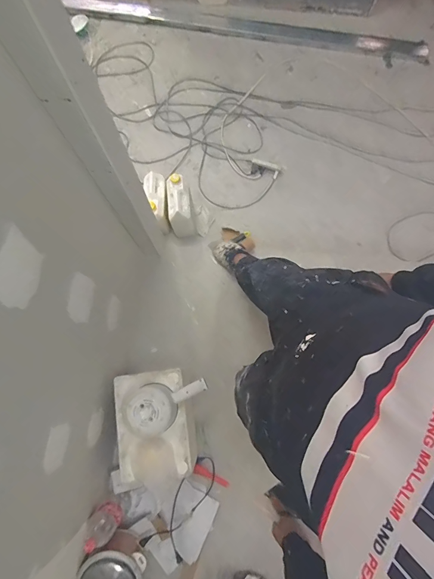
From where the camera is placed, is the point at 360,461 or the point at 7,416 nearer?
the point at 360,461

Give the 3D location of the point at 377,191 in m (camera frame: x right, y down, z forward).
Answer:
(0.774, -0.474, 1.612)

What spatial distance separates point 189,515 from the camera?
4.341ft

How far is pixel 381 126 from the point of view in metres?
1.666

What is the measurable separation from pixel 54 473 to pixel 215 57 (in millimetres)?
1947

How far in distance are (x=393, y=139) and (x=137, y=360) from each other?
1.614 m

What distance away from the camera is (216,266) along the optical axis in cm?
152.4

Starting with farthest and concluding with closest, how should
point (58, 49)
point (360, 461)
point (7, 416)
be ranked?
1. point (7, 416)
2. point (58, 49)
3. point (360, 461)

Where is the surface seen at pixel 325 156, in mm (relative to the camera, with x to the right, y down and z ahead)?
(535, -656, 1641)

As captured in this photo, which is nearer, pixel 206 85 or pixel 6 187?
pixel 6 187

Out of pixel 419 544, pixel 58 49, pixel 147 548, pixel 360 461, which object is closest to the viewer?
pixel 419 544

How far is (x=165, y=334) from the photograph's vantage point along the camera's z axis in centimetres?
143.3

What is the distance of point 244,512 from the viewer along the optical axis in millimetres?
1329

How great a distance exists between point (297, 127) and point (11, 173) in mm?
1329

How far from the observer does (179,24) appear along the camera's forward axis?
1.754 metres

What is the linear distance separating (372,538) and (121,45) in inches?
85.66

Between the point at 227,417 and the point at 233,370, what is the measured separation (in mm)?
187

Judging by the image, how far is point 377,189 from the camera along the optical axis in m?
1.614

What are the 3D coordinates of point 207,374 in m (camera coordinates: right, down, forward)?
(-0.039, 0.355, 1.393)

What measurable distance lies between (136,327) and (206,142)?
0.982 metres

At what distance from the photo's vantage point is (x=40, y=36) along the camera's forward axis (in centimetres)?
51.1

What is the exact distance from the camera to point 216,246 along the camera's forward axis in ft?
5.125

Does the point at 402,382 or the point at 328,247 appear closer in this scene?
the point at 402,382
